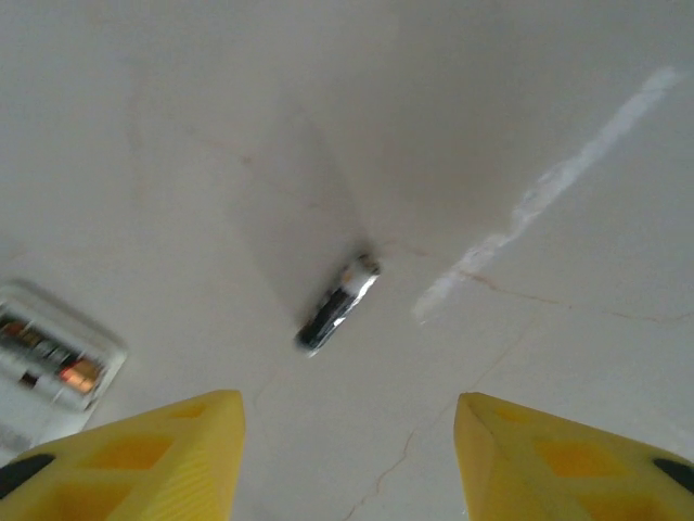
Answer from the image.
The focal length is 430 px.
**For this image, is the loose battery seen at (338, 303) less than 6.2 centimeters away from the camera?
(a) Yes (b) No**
(b)

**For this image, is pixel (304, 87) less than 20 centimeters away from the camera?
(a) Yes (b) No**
(a)

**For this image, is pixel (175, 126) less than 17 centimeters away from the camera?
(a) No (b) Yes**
(b)

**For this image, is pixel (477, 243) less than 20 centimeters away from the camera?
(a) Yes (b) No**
(a)

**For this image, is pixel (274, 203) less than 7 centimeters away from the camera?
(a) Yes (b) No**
(b)

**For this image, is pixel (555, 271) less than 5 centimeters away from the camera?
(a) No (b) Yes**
(a)

